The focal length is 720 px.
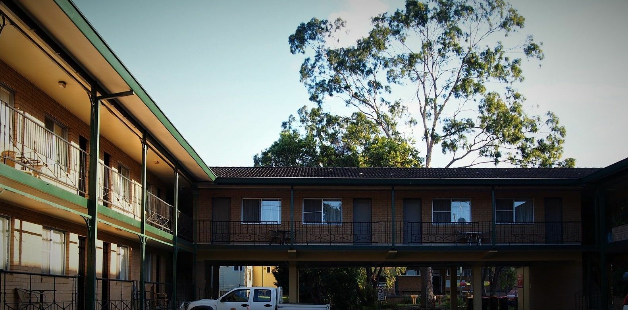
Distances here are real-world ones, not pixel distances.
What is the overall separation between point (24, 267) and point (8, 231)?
1.15 m

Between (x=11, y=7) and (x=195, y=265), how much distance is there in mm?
18729

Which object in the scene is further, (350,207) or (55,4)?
(350,207)

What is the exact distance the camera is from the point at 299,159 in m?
49.6

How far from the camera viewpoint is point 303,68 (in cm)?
4905

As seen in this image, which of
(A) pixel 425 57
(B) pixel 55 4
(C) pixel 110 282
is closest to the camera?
(B) pixel 55 4

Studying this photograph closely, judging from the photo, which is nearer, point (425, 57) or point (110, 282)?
point (110, 282)

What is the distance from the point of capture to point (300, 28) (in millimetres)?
48489

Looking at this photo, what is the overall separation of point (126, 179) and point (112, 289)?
4007mm

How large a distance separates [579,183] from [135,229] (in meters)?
18.1

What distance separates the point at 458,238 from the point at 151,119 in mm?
15853

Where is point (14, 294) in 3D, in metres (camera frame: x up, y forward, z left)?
(-3.06, 15.86, 6.55)

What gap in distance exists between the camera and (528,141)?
47115 millimetres

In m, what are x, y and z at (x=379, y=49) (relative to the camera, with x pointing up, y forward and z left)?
(7.00, 47.77, -4.36)

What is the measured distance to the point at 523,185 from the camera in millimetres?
29701

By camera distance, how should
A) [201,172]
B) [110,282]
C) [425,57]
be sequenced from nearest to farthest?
[110,282] → [201,172] → [425,57]

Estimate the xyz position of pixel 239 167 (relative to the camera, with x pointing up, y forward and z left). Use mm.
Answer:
(-609, 34042, 3517)

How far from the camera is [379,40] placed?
47.7 m

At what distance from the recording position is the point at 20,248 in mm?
16490

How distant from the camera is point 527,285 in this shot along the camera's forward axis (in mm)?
37331

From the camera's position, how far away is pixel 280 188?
30.9 metres

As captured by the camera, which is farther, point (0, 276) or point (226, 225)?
point (226, 225)

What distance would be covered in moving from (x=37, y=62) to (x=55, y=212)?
12.7 feet
